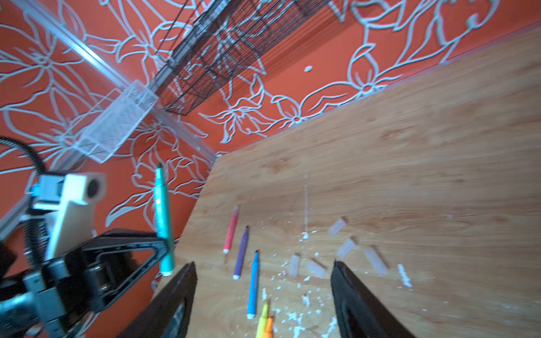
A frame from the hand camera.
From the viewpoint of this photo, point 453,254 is 25.1 centimetres away.
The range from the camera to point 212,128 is 85.0 centimetres.
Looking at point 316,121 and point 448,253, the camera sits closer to point 448,253.
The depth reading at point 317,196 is 44.1 centimetres.
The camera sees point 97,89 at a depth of 68.9 centimetres.
